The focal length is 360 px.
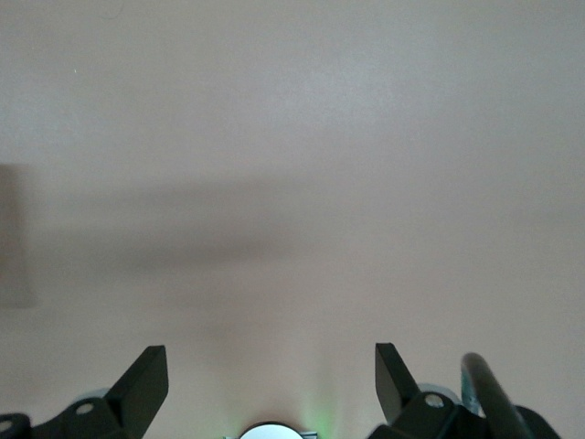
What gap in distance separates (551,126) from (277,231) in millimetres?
482

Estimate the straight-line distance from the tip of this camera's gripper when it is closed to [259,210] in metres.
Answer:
0.442

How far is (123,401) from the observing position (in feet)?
0.374

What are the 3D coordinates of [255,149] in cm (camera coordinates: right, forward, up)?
(-6.3, 57.1, 11.5)

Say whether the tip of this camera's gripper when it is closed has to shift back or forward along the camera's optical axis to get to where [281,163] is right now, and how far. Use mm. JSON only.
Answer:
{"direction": "forward", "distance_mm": 413}

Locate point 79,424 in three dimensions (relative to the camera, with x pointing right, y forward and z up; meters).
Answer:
(-0.059, 0.096, -0.056)

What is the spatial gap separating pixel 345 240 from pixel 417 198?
14.1 cm

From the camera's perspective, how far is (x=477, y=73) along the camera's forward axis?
1.800 feet

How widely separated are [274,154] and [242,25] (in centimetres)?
19.6

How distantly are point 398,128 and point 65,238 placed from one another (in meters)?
0.588

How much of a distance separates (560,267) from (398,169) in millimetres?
355

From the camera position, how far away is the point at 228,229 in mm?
603

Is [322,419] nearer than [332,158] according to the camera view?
No

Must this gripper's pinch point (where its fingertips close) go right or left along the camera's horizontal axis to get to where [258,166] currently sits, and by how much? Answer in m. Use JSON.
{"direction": "left", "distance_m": 0.049}

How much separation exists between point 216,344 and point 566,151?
2.274ft

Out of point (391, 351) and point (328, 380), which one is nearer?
point (391, 351)

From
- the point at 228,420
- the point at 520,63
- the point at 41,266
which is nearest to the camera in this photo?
the point at 520,63

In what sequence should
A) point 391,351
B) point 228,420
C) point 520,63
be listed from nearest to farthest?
point 391,351
point 520,63
point 228,420

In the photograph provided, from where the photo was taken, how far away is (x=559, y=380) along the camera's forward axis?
69.0 centimetres

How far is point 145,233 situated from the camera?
602mm

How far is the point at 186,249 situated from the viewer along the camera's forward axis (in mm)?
610

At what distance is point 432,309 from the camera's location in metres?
0.647

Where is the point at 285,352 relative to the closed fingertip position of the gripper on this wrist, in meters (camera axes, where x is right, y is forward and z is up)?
(-0.006, 0.500, -0.188)

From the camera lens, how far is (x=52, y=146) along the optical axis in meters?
0.563

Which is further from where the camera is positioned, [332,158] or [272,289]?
[272,289]

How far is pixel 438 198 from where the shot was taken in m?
0.597

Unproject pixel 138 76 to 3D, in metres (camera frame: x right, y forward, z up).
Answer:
(-0.240, 0.540, 0.222)
